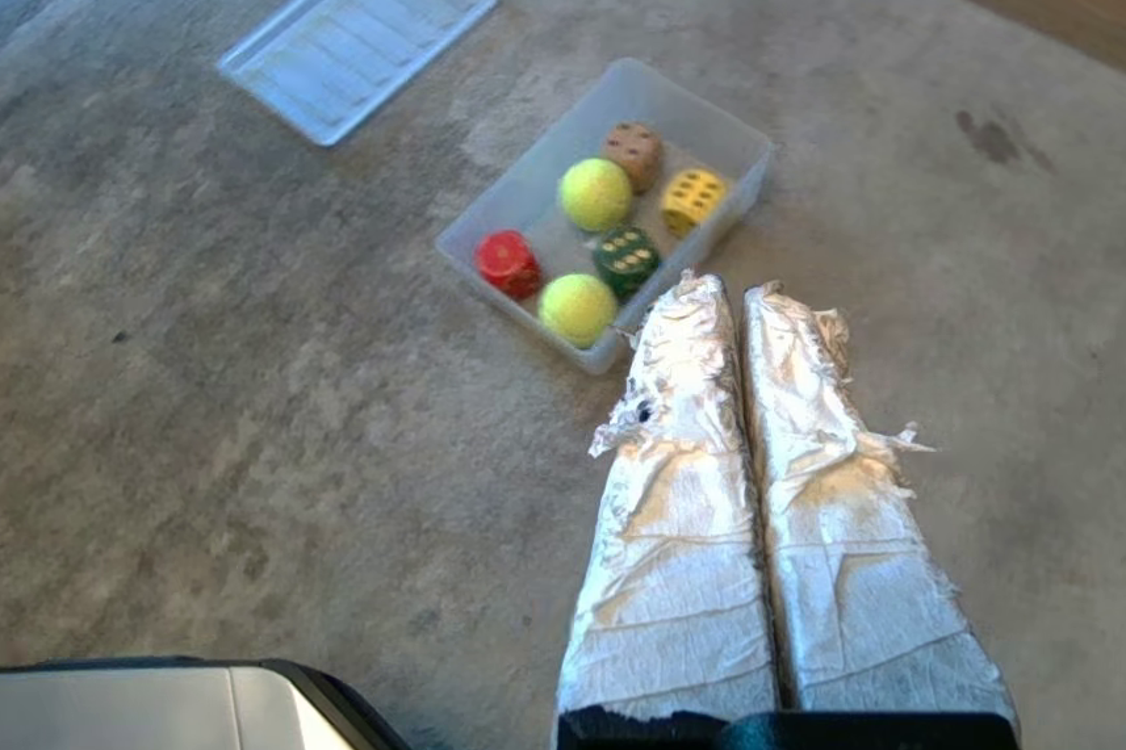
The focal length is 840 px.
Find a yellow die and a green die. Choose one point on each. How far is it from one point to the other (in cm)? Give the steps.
Yellow die: at (695, 191), depth ~ 76.0 cm
Green die: at (626, 254), depth ~ 73.9 cm
Gap across the image ~ 8.7 cm
Depth gap = 76.0 - 73.9 = 2.1 cm
Total distance = sqrt(gap across the image**2 + depth gap**2) = sqrt(8.7**2 + 2.1**2) = 8.9 cm
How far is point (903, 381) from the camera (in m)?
0.735
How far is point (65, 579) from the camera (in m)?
0.708
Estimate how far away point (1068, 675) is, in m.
0.636
